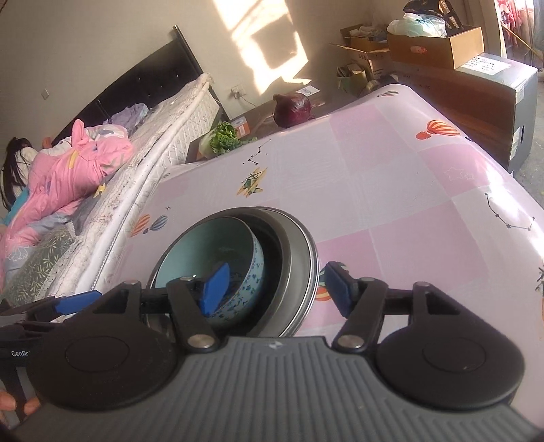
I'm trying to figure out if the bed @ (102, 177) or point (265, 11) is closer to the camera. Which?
The bed @ (102, 177).
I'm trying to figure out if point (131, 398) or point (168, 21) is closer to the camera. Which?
Point (131, 398).
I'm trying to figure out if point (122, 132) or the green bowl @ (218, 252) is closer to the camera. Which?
The green bowl @ (218, 252).
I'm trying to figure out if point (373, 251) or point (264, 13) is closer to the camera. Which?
Point (373, 251).
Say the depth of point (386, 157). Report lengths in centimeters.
33.1 centimeters.
